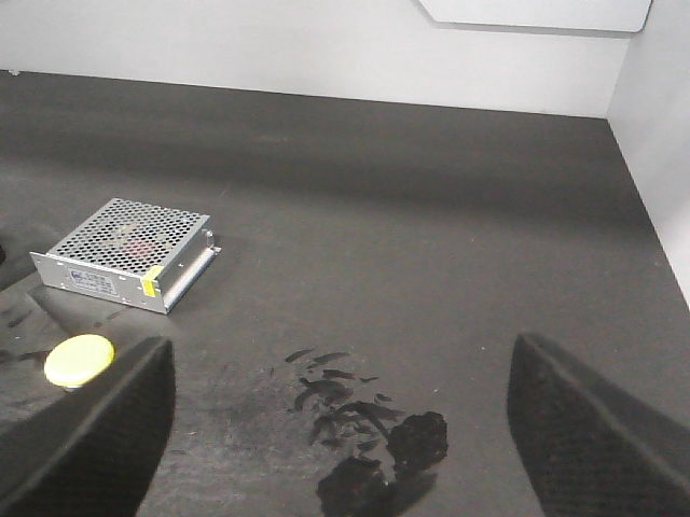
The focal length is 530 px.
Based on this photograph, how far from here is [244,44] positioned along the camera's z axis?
843 mm

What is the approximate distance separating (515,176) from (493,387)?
33.7cm

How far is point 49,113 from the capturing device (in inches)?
31.80

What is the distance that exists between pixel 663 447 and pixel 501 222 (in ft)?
1.709

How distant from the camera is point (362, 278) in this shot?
1.646 feet

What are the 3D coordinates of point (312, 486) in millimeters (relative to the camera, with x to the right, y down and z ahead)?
(-20, 156, 339)

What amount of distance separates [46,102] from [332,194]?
0.528 metres

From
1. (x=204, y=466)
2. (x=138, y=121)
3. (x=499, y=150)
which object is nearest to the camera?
(x=204, y=466)

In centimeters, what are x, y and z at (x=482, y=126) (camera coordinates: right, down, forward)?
(20.2, -16.8, 77.7)

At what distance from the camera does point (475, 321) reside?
1.499 ft

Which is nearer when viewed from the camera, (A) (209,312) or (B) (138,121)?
(A) (209,312)

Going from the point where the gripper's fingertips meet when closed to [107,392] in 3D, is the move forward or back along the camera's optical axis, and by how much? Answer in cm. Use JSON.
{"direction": "back", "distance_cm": 3.1}

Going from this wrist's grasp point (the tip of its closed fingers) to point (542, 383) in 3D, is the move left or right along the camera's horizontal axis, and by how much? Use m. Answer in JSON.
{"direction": "right", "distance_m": 0.038}

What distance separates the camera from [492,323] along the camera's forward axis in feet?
1.491

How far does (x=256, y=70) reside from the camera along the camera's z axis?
0.866m

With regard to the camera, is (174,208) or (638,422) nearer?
(638,422)

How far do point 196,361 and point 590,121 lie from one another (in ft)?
2.182

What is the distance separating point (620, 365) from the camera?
1.372ft

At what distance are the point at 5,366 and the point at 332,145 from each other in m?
0.456

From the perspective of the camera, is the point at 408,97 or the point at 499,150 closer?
the point at 499,150

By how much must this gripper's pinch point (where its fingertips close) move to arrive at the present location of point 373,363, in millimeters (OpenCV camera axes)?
(23, 66, 299)

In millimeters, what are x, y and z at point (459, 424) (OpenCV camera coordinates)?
(81, 129, 375)

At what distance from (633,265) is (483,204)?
16.4cm

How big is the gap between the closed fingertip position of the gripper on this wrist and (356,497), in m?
0.250

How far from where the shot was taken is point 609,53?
746 mm

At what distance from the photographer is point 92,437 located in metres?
0.082

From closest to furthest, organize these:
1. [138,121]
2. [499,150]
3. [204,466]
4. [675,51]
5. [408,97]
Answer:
[204,466] < [675,51] < [499,150] < [138,121] < [408,97]
